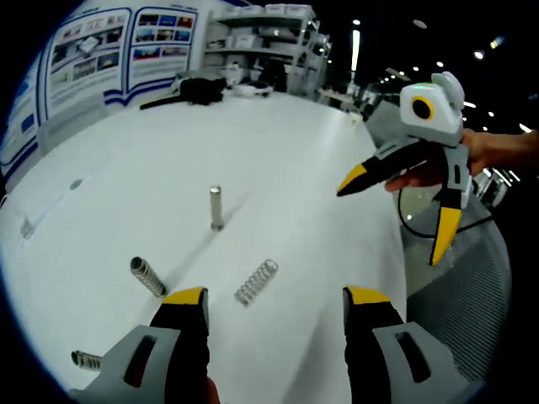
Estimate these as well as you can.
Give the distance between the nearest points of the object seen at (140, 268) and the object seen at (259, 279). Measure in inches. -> 2.6 inches.
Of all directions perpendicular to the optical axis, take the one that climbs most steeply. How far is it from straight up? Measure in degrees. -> 41°.
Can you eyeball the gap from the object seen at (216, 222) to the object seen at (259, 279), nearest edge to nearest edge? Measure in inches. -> 2.5 inches.
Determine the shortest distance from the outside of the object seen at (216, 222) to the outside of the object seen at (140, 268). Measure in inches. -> 3.5 inches.
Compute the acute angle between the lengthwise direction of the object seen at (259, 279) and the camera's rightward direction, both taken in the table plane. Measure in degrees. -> 56°.
